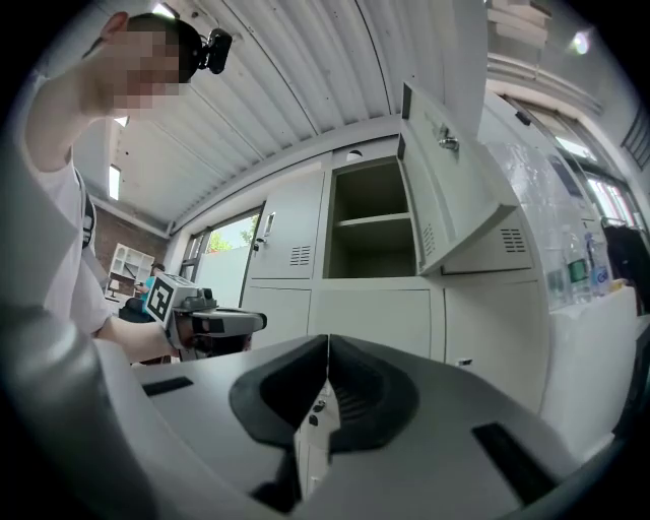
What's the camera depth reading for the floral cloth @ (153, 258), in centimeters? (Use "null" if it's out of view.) null
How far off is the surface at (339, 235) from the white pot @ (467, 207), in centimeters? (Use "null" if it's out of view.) null
please estimate depth for the surface at (220, 189)
[centimeters] 193
